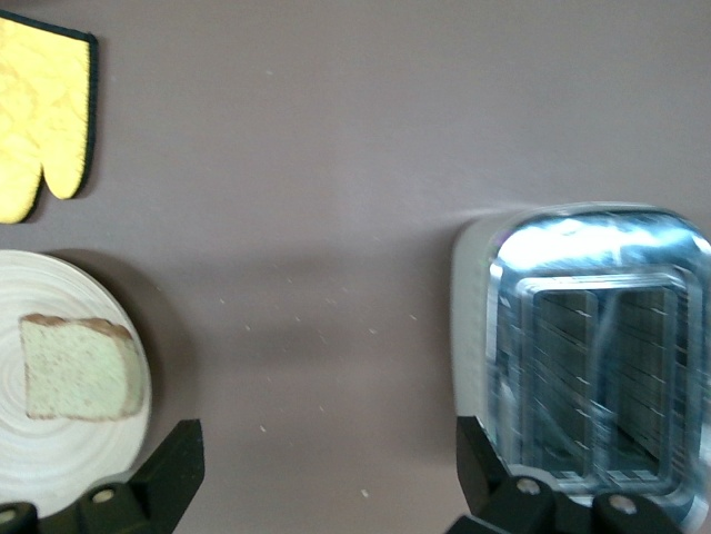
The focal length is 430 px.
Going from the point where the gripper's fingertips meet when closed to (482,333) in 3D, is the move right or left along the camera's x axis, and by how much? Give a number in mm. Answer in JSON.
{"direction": "right", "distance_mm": 101}

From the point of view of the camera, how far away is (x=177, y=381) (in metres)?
0.511

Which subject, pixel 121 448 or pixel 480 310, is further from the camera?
pixel 121 448

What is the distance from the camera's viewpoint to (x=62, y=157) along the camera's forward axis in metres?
0.480

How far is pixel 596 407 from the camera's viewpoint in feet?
0.974

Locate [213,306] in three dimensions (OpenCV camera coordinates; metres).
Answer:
(-0.167, 0.044, 0.498)

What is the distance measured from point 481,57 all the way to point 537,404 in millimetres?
354

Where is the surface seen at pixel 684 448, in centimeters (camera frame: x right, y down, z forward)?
(23.0, 12.7, 30.0)

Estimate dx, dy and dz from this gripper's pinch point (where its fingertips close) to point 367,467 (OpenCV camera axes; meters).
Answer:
(0.022, 0.173, 0.339)

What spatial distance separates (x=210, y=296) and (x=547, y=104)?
1.402 feet

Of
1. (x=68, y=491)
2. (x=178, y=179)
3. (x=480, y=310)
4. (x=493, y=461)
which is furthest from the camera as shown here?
(x=68, y=491)

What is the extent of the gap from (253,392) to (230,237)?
0.182 metres

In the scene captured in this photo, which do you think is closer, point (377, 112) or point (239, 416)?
point (377, 112)

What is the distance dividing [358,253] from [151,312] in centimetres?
25.4

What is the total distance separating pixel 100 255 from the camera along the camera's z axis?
0.502 m

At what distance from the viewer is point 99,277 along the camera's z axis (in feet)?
1.660

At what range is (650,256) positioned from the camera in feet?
0.937

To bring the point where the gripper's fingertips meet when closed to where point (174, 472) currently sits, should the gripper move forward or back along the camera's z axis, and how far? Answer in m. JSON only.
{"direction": "back", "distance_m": 0.038}

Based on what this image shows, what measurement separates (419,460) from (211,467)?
250mm

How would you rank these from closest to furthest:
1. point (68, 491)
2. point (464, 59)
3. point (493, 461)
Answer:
point (493, 461) < point (464, 59) < point (68, 491)

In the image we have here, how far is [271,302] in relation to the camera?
19.37 inches

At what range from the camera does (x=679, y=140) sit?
1.471 ft

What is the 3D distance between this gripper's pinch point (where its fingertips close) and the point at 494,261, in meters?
0.181

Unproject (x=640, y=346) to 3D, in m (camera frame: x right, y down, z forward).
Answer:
(0.211, 0.058, 0.318)

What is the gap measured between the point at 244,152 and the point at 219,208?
69mm

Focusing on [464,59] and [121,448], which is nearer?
[464,59]

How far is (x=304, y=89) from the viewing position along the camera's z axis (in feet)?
1.536
